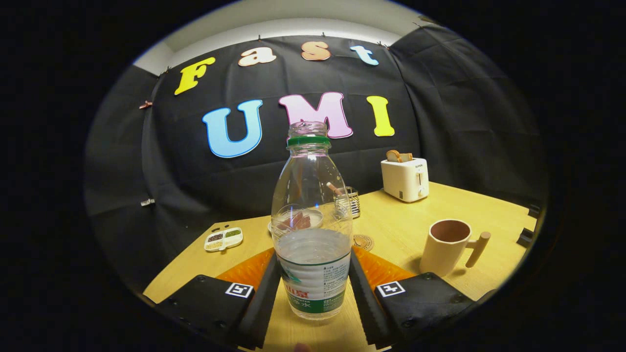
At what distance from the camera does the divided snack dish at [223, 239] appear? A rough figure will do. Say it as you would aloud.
Forty-five centimetres
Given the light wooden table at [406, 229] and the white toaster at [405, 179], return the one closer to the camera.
The light wooden table
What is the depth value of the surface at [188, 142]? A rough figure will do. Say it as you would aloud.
Sixty centimetres
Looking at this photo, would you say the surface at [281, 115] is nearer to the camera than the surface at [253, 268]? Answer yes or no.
No
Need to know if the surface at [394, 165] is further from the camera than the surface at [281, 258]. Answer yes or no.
Yes
